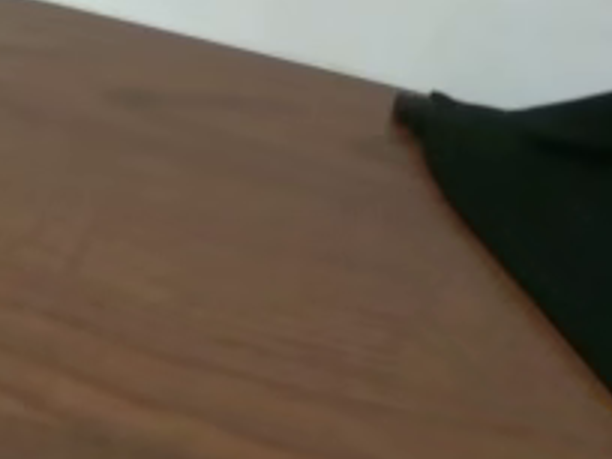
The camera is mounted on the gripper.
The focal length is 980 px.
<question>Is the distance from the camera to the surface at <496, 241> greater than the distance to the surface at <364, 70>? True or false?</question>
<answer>False.</answer>
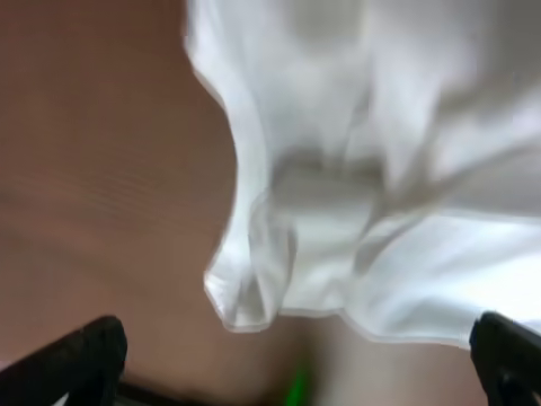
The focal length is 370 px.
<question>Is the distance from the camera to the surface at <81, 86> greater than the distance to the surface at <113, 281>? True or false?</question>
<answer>False.</answer>
